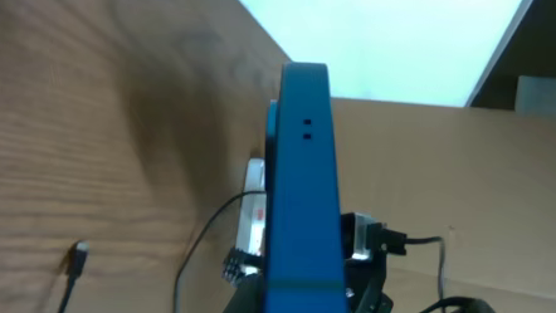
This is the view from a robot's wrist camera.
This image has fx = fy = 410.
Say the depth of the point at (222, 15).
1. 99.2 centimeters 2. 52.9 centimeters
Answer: 2.
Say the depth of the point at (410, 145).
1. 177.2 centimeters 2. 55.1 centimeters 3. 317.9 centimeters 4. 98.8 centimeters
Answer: 4.
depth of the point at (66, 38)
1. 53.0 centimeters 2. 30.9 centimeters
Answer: 2.
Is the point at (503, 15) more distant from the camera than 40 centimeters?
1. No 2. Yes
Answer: 2.
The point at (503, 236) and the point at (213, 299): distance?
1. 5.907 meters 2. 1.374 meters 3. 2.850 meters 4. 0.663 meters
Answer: 4.
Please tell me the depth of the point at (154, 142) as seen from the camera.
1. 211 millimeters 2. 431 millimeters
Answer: 2.
